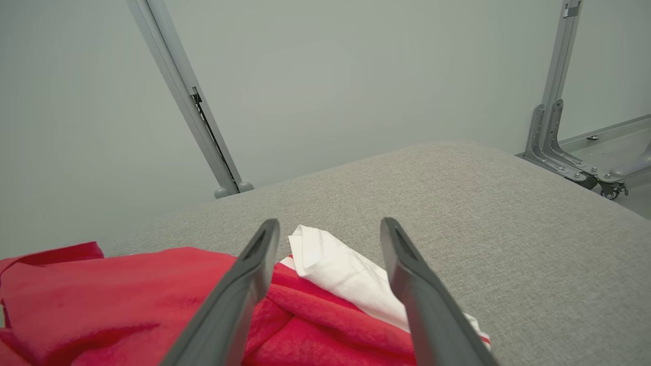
How long would a straight line from the spot at pixel (x=466, y=62) to the spot at pixel (x=495, y=329) be? Give it in millimetres. Leave out the unit.
740
between the spot at pixel (x=466, y=62) and the spot at pixel (x=580, y=225) which is further from camera
spot at pixel (x=466, y=62)
camera to the spot at pixel (x=359, y=278) longer than camera to the spot at pixel (x=416, y=121)?
no
